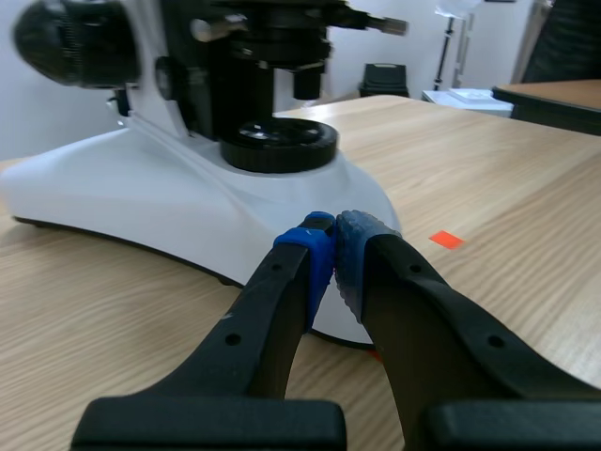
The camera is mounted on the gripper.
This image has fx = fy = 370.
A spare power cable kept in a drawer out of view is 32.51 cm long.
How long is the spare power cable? The spare power cable is 32.51 cm long.
From where the camera stands, is point (391,334) or point (358,392) closer? point (391,334)
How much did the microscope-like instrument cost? The photo can't show what it cost, so I can't tell.
For my depth test, please say which of point (123,359) and point (396,70) is the farther object. point (396,70)
How far does the point at pixel (264,66) lie from the point of view of this shot? Roughly is fine. 174 millimetres
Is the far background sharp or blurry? It's somewhat blurry.
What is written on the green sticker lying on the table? The sticker is red-orange, not green, with no visible writing.
